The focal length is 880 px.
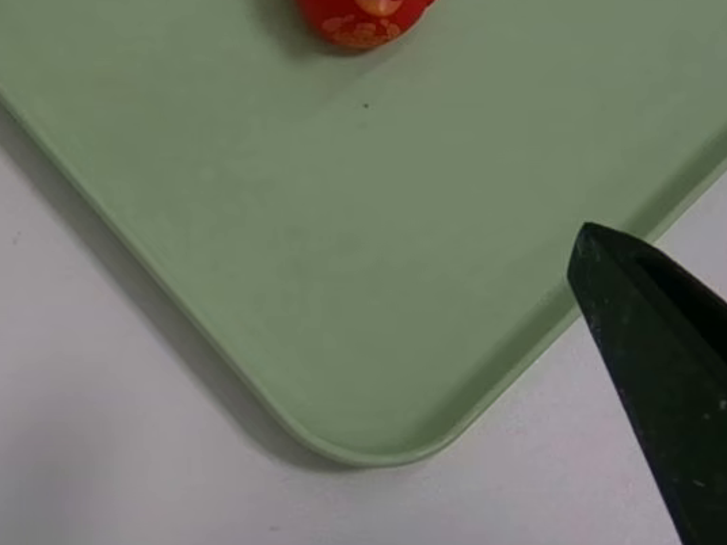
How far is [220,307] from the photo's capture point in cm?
24.4

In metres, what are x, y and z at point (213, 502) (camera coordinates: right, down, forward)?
(-0.040, 0.061, 0.230)

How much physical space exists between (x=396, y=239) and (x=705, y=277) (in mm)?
99

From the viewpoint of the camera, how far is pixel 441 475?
9.90 inches

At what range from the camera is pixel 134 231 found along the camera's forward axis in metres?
0.242

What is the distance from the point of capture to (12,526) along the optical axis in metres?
0.212

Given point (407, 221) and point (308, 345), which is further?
point (407, 221)

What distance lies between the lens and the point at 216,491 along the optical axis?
0.231m

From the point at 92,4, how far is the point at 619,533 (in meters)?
0.217

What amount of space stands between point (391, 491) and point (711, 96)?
17.1 cm

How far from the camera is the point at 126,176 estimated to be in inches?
9.69

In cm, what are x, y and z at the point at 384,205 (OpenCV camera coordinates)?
(0.5, -2.0, 26.8)

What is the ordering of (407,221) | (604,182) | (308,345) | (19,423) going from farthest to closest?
(604,182), (407,221), (308,345), (19,423)

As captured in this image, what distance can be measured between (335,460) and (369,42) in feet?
0.408

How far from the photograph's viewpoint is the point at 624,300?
116 millimetres

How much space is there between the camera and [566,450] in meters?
0.265

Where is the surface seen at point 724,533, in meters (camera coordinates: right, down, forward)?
(0.036, 0.027, 0.098)

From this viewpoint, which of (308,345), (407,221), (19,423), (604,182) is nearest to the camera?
(19,423)

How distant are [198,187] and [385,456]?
9.2cm

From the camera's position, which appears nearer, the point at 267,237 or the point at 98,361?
the point at 98,361

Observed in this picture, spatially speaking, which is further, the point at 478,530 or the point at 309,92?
the point at 309,92

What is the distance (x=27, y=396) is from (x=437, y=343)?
0.382 feet

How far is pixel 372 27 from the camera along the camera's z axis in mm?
263
